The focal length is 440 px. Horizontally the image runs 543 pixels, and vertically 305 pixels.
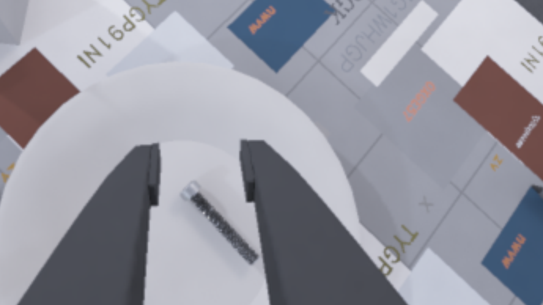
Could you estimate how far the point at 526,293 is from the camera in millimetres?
235

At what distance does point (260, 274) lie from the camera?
0.19 meters

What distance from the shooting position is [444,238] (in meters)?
0.23

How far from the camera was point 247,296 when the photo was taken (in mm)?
191

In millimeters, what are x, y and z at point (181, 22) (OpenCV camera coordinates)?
(-44, -63, 201)

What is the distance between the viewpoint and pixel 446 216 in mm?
229

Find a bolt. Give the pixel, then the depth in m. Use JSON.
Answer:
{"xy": [219, 222], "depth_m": 0.184}

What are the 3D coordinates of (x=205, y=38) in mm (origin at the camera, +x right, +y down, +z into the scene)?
(-33, -55, 203)

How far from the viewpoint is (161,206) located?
0.604ft

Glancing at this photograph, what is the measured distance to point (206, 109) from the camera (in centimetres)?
18.8

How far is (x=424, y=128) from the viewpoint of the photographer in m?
0.23

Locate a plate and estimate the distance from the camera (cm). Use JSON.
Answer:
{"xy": [188, 253], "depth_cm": 18.5}

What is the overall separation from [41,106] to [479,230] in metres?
0.21
